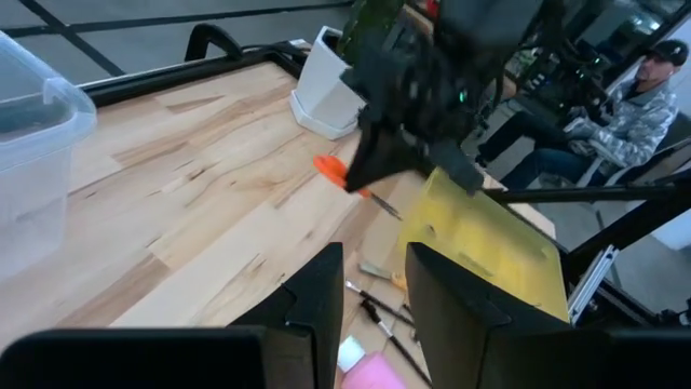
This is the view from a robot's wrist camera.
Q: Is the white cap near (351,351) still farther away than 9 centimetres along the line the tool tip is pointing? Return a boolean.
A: True
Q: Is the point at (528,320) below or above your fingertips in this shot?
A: Below
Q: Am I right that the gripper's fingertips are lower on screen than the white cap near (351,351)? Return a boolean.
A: False
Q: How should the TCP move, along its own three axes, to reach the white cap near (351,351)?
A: Left: 0.7 centimetres, down: 19.5 centimetres and forward: 16.6 centimetres
